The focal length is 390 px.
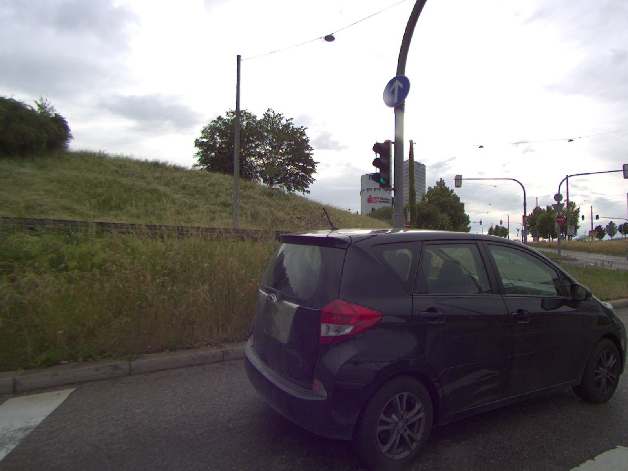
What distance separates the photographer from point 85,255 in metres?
5.90

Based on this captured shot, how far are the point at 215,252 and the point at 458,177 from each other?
29.1 m

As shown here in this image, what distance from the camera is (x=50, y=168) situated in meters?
25.7

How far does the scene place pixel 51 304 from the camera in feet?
15.0

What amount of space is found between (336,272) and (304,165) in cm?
4255

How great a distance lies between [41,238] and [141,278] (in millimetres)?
1574

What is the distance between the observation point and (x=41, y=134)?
27793 millimetres

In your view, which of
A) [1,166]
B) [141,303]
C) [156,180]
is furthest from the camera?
[156,180]

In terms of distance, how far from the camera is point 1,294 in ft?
13.9

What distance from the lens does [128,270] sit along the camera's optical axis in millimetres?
5923

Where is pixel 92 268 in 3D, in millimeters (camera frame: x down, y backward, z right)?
(481, -5920, -3387)

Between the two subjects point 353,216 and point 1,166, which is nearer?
point 1,166

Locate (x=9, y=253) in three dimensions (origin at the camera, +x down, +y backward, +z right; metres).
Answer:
(0.25, -5.58, -4.38)

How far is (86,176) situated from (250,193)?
12484 mm

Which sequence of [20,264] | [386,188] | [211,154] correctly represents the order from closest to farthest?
[20,264], [386,188], [211,154]

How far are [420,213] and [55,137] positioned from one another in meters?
37.4

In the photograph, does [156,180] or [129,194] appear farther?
[156,180]

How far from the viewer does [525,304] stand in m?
3.29

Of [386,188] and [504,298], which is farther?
[386,188]

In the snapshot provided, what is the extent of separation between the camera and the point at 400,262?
3756mm

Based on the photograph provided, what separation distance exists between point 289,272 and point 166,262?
3.89 meters

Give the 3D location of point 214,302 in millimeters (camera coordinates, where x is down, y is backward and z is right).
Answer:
(897, -5384, -1378)

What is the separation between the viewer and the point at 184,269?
6289mm
